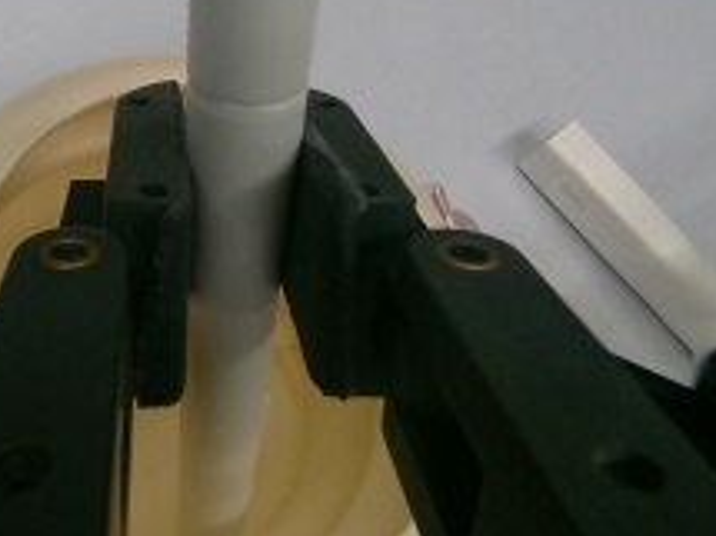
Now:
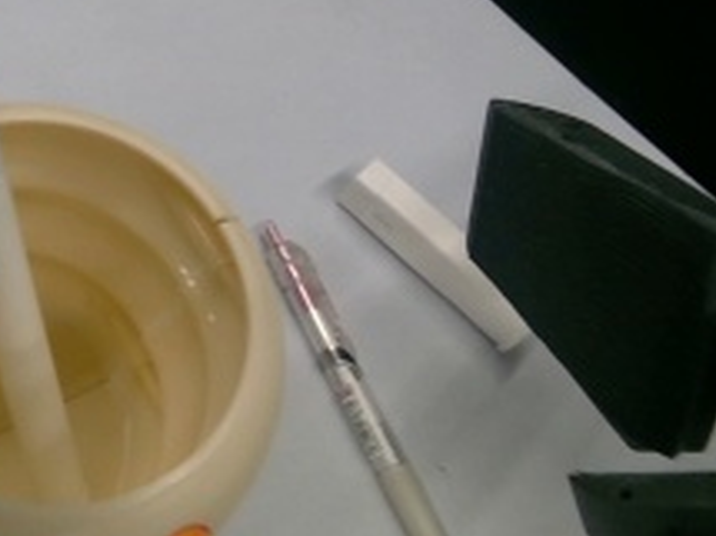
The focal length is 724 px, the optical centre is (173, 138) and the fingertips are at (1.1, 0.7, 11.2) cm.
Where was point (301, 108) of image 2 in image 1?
[484, 50]
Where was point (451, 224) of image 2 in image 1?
[668, 220]
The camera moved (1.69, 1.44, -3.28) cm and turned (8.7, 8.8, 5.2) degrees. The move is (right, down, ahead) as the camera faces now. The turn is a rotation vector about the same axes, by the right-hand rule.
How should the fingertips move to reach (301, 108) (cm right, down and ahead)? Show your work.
Same point in image 1: (484, 50)
Lens distortion: small
Corrected for the turn = (484, 50) rotated by (-8.7, -8.8, -5.2) degrees = (354, 141)
Shift in x = 354 − 301 = 53 px
Pixels from centre = 354 − 173 = 181 px
Depth = (focal length × move right − pixels from centre × move ahead) ÷ shift = (724 × 1.69 − 181 × (-3.28)) ÷ 53 = (1223.56 − (-593.68)) ÷ 53 = 1817.24 ÷ 53 = 34.3 cm
Right of the camera = (x − centre x) × depth ÷ focal length = (301 − 173) × 34.3 ÷ 724 = 6.1 cm
Down from the camera = (y − centre y) × depth ÷ focal length = (108 − 138) × 34.3 ÷ 724 = -1.4 cm
Offset = (right, down, depth) − fingertips = (6.1, -1.4, 34.3) − (1.1, 0.7, 11.2) = (5.0, -2.1, 23.1) cm
If I closed now, would that point be between the fingertips? no
